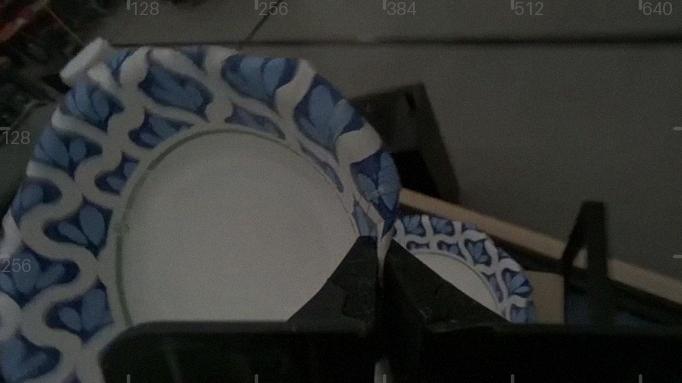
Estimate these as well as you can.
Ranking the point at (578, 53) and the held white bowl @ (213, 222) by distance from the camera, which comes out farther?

The point at (578, 53), it's more distant.

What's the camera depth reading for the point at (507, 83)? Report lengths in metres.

Estimated at 1.49 m.

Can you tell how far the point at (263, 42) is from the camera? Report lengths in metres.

About 2.66 m.

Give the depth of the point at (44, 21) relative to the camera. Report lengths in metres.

Depth: 3.33 m.

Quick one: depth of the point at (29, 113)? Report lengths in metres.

2.90 m or so.

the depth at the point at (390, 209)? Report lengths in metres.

The depth is 0.10 m.

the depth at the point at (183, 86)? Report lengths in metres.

Close to 0.14 m.

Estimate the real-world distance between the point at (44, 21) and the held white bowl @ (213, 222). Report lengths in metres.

Estimated: 4.59 m.

